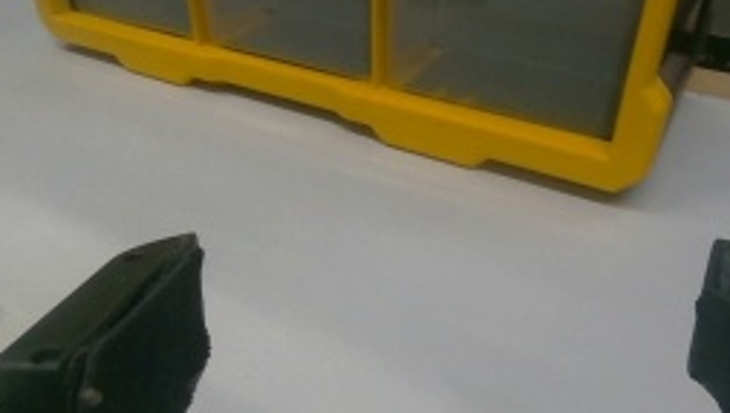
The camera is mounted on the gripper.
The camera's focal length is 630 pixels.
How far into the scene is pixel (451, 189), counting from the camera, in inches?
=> 11.5 inches
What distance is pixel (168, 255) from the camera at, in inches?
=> 3.5 inches
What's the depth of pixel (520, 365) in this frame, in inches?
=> 8.0 inches
